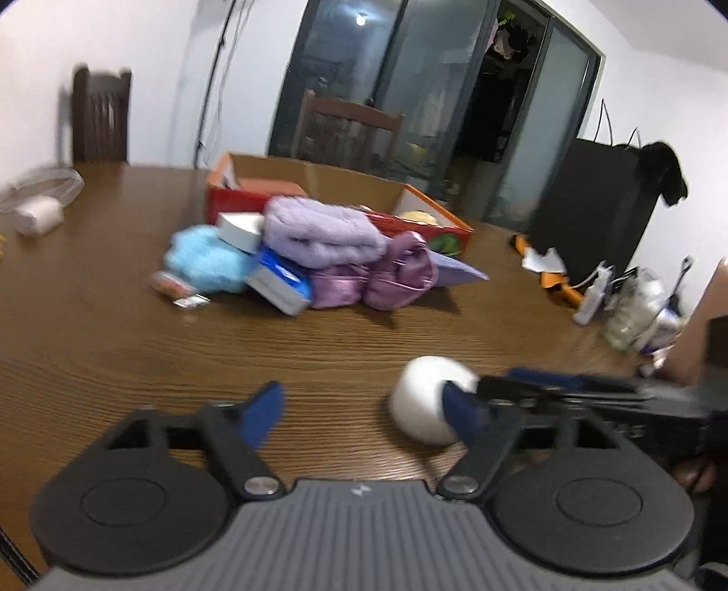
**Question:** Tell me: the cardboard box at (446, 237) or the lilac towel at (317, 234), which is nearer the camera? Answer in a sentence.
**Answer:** Weighing the cardboard box at (446, 237) against the lilac towel at (317, 234) for camera distance, the nearer is the lilac towel.

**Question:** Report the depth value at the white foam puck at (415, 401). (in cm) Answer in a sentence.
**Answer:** The white foam puck at (415, 401) appears at a camera distance of 20.4cm.

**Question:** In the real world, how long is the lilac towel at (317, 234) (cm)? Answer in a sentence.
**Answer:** Based on the photo, the length of the lilac towel at (317, 234) is estimated at 11.0cm.

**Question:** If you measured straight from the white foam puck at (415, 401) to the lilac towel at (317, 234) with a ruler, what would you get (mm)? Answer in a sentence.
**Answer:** The distance from the white foam puck at (415, 401) to the lilac towel at (317, 234) is 155mm.

